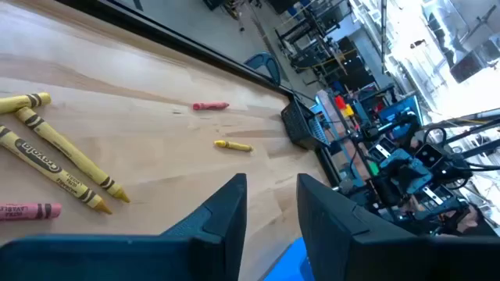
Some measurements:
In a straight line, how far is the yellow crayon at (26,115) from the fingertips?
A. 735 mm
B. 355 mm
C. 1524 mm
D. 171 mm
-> D. 171 mm
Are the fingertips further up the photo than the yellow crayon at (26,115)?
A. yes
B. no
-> B. no
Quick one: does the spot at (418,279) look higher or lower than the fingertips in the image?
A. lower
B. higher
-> A. lower
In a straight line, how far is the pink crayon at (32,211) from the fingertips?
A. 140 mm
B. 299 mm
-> A. 140 mm
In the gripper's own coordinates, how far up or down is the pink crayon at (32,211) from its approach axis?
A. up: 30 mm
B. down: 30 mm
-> B. down: 30 mm
